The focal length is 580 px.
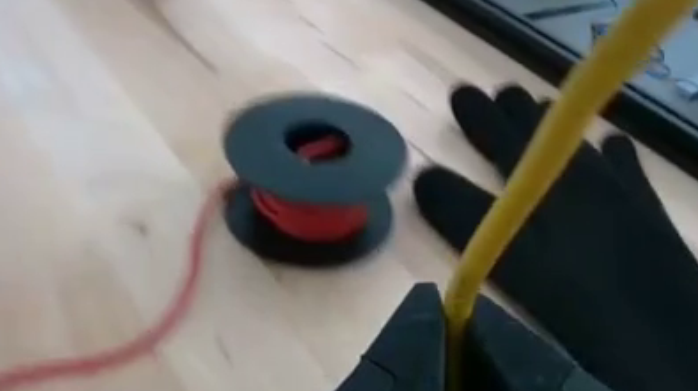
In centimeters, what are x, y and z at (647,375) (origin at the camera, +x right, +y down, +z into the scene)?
(9.9, 6.0, 18.1)

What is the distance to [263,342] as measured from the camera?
0.185 meters

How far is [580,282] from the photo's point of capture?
0.206m

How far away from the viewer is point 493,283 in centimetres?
21.4

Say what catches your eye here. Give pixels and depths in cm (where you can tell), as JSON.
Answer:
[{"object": "black glove", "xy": [606, 276], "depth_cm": 20.9}, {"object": "yellow cord", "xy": [590, 89]}, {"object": "small black spool", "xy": [310, 176], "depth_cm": 19.9}]

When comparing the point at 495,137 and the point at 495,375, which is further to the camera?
the point at 495,137

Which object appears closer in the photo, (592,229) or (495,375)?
(495,375)

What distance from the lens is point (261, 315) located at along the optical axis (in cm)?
19.3

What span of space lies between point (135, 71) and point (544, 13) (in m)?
2.530

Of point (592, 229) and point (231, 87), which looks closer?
point (592, 229)

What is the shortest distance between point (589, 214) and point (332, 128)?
4.40 inches

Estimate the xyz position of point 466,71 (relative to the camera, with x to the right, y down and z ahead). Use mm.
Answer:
(72, -75, 346)

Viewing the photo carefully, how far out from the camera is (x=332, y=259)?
0.210 m

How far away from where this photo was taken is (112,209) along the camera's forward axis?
221mm

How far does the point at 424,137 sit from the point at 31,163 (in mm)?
170

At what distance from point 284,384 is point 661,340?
5.12 inches

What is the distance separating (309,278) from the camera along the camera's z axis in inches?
8.15

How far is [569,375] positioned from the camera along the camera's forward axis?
0.225ft
